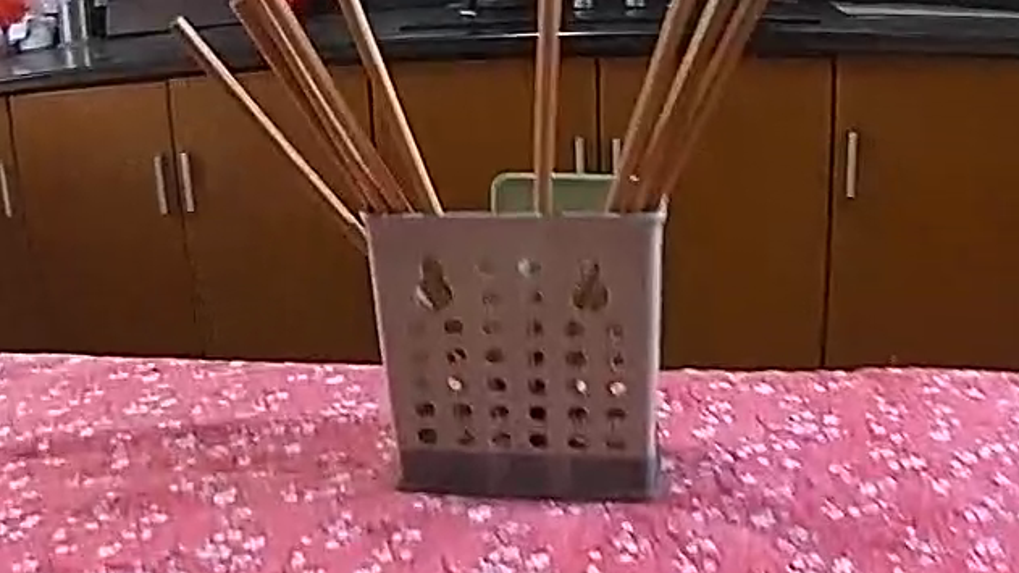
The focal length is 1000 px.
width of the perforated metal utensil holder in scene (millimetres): 128
